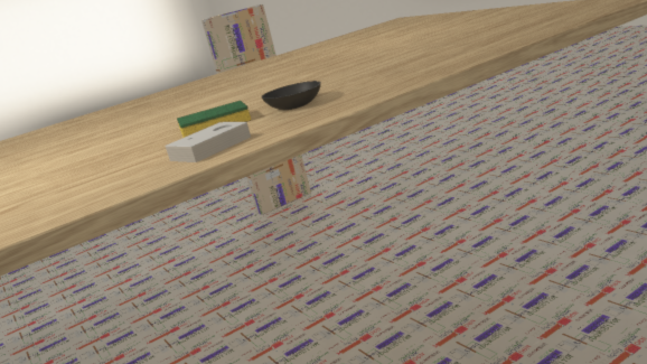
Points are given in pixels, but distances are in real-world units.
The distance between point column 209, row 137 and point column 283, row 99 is 7.1 inches.
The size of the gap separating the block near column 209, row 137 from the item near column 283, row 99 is 4.1 inches.
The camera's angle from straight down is 72°.
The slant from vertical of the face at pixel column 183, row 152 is 1°.
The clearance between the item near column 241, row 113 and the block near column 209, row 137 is 2.4 inches.
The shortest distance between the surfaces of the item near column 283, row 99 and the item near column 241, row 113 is 1.1 inches.
